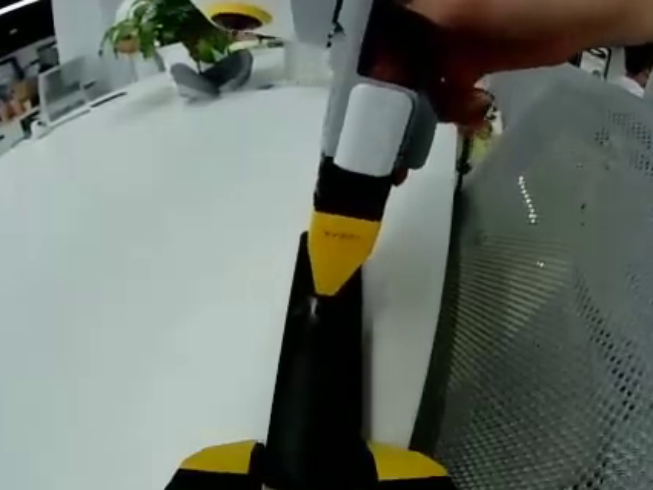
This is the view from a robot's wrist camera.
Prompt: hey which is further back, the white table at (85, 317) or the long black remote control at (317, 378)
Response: the white table

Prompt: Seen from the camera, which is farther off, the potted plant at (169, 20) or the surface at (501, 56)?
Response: the potted plant at (169, 20)

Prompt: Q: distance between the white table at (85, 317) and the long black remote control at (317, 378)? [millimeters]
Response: 156 millimetres

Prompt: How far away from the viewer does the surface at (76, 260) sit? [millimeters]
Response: 205 millimetres

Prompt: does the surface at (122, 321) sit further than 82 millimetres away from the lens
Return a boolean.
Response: true

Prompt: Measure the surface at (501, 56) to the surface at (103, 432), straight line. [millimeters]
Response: 246 millimetres

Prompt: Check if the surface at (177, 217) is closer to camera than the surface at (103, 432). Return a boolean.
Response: false

